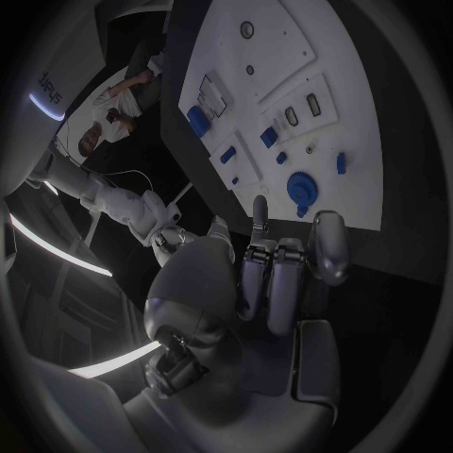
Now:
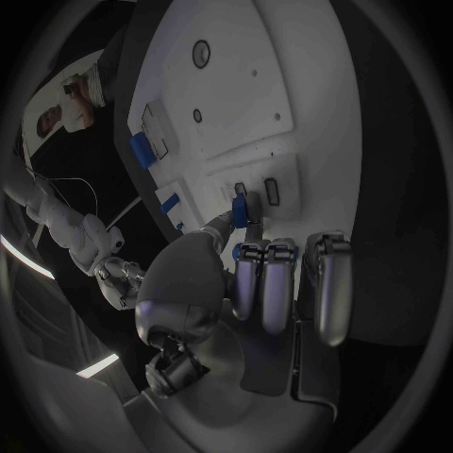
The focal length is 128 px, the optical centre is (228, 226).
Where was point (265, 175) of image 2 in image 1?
[306, 93]
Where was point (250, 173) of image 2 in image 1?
[295, 96]
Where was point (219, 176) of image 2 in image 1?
[272, 109]
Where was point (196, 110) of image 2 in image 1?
[249, 66]
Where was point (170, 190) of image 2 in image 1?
[226, 145]
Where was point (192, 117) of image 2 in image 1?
[245, 72]
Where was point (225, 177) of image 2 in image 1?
[276, 109]
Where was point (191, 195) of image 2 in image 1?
[246, 143]
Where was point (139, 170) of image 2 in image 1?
[189, 150]
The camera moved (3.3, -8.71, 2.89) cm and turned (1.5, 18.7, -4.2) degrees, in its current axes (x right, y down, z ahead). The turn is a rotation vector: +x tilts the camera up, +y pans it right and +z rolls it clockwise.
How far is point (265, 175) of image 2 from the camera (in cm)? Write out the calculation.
Same point in image 1: (306, 93)
Lens distortion: too large to triangulate
Depth by eye ~ 11.0 cm
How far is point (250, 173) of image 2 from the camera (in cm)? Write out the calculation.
Same point in image 1: (295, 96)
Lens distortion: too large to triangulate
Depth by eye ~ 11.9 cm
